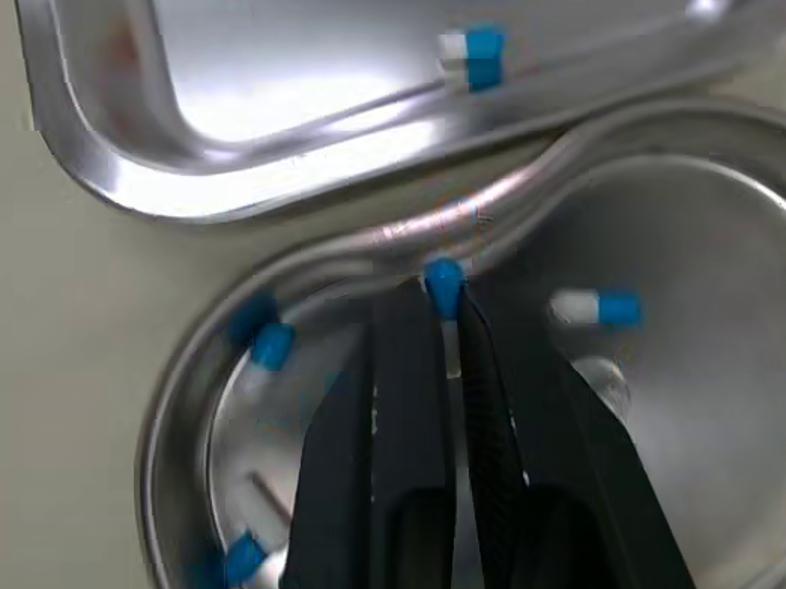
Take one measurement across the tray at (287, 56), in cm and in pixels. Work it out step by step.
Actual size: about 18.3 cm
Endpoints: (26, 56), (749, 56)
Size in the image = 749 - 26 = 723 px
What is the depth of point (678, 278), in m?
0.15
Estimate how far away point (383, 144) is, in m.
0.14
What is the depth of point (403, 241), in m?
0.14
